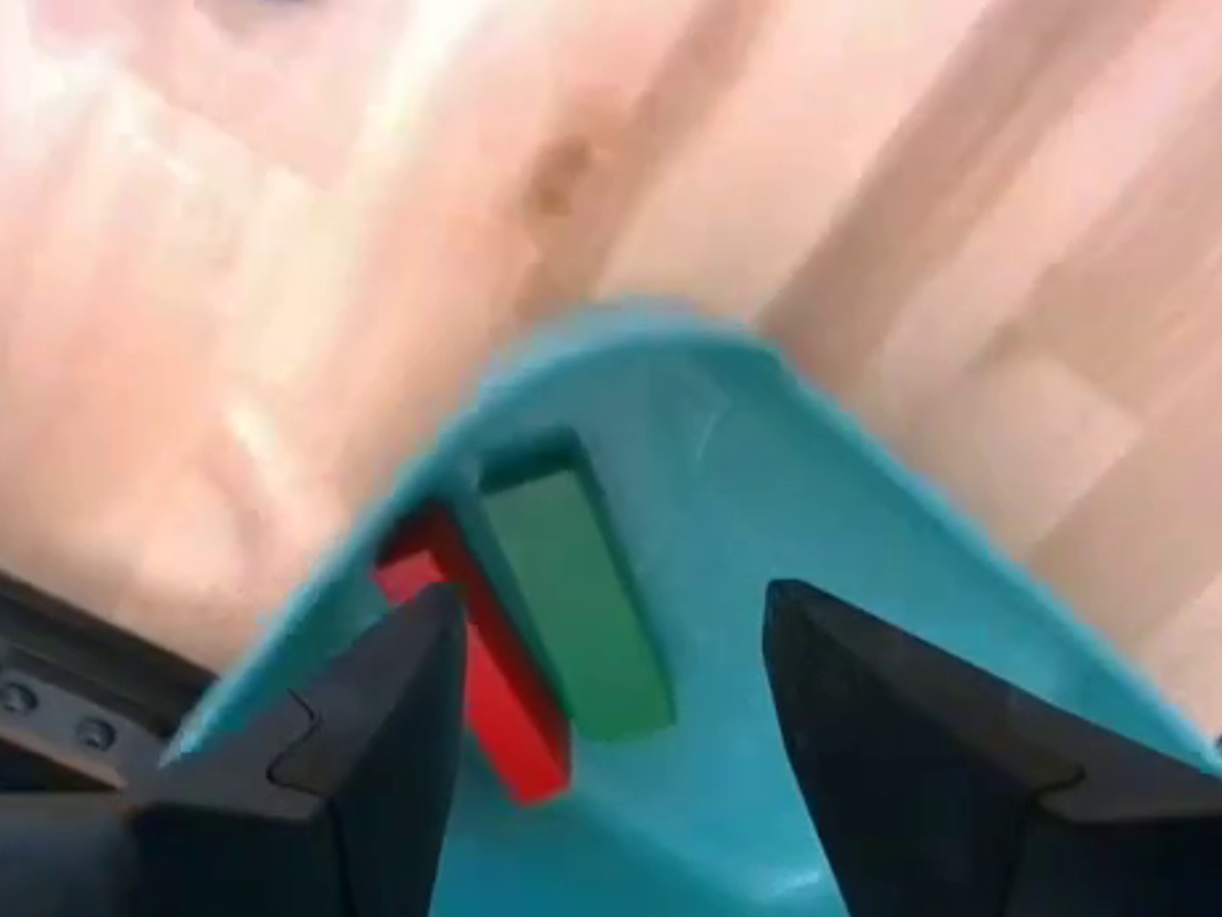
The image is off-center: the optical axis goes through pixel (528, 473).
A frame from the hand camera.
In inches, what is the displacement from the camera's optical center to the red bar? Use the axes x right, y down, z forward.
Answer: [-0.2, 2.3, 8.1]
